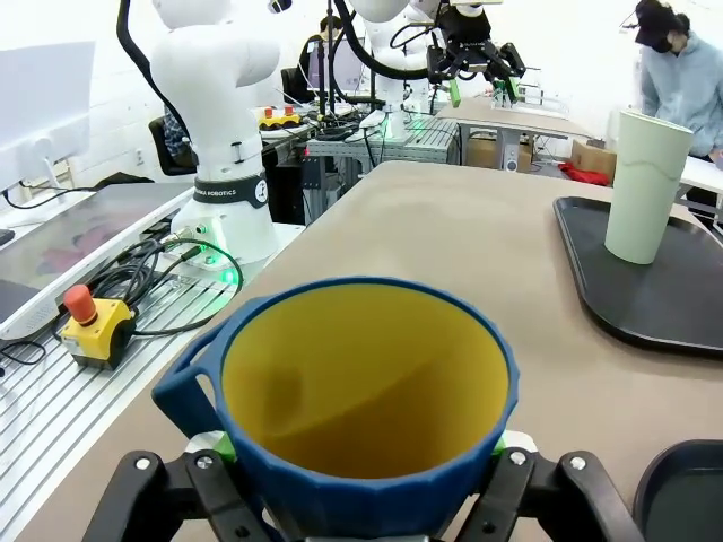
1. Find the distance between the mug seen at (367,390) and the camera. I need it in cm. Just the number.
14.4
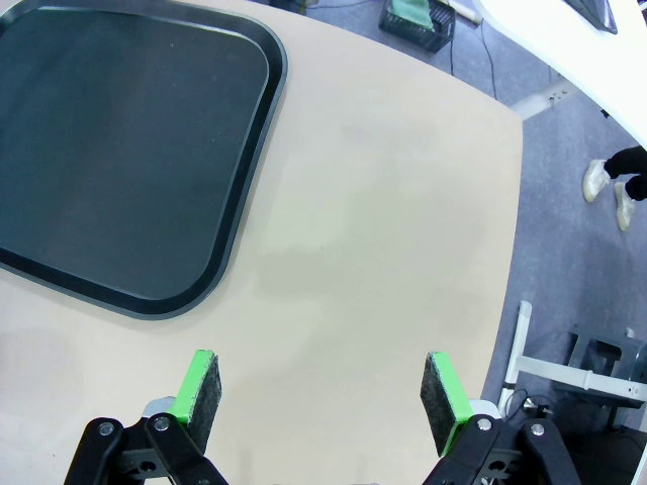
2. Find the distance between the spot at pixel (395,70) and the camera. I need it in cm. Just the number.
32.7
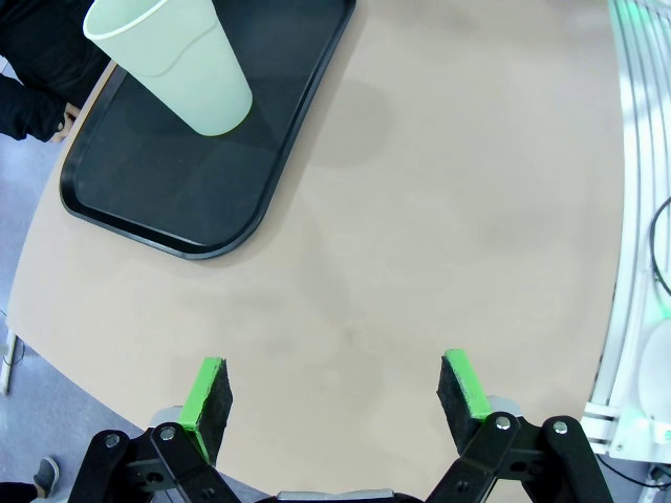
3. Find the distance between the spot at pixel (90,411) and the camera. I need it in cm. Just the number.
121.4
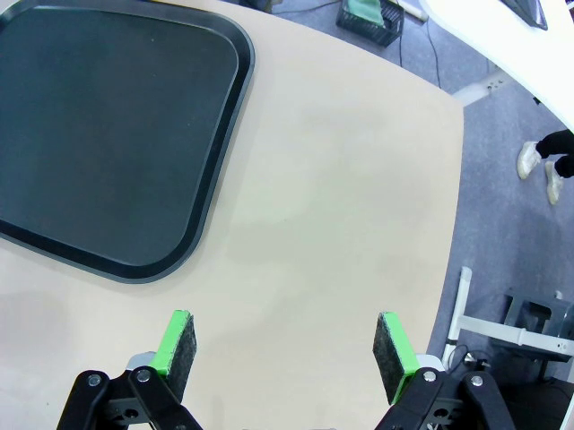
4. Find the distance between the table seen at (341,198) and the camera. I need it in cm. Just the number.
31.1
